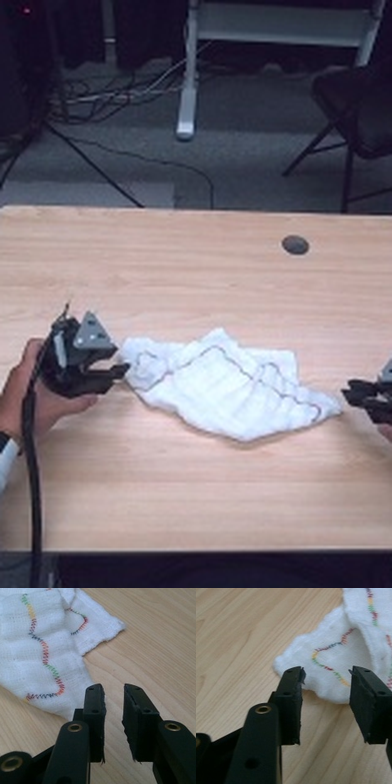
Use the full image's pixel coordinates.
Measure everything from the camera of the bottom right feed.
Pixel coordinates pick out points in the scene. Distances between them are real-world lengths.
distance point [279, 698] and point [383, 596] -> 16.9 centimetres.
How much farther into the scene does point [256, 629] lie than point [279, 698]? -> 11.6 centimetres.
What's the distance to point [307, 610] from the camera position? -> 19.2 centimetres.
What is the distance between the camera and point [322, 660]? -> 15.3 centimetres.
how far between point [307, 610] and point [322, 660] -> 7.2 centimetres.
